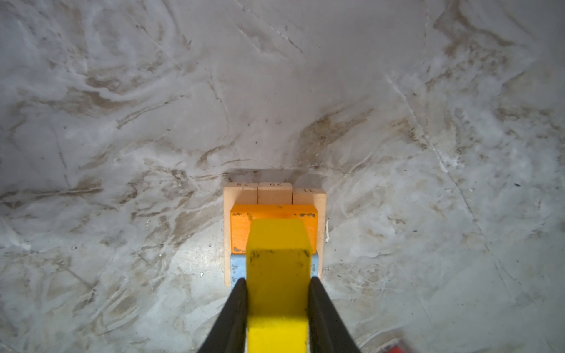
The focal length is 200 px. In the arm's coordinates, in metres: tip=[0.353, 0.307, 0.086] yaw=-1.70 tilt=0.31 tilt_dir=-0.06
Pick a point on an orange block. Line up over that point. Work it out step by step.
Orange block: pixel (241, 232)
Spot straight below the gripper: (275, 290)
Gap right in the image ≈ -0.023 m
Gap up in the image ≈ 0.009 m
Image right, in the arm's axes = (cos(yaw), sin(yaw)) = (cos(-1.70), sin(-1.70)) = (-0.129, -0.992)
Image up, in the arm's axes = (-sin(yaw), cos(yaw)) = (0.992, -0.129)
Move = gap right × image right + gap up × image up = -0.023 × (-0.129, -0.992) + 0.009 × (0.992, -0.129) = (0.012, 0.022) m
New position = tip + move = (0.353, 0.307) + (0.012, 0.022) = (0.365, 0.329) m
Length of the move = √(0.012² + 0.022²) = 0.025 m
Already lined up (within 0.02 m)? 0.025 ≥ 0.02, so no
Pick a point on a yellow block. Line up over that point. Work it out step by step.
Yellow block: pixel (277, 244)
Spot straight below the gripper: (275, 290)
Gap right in the image ≈ 0.001 m
Gap up in the image ≈ 0.023 m
Image right, in the arm's axes = (cos(yaw), sin(yaw)) = (cos(-1.70), sin(-1.70)) = (-0.129, -0.992)
Image up, in the arm's axes = (-sin(yaw), cos(yaw)) = (0.992, -0.129)
Move = gap right × image right + gap up × image up = 0.001 × (-0.129, -0.992) + 0.023 × (0.992, -0.129) = (0.023, -0.004) m
New position = tip + move = (0.353, 0.307) + (0.023, -0.004) = (0.376, 0.303) m
Length of the move = √(0.023² + (-0.004)²) = 0.023 m
Already lined up (within 0.02 m)? 0.023 ≥ 0.02, so no
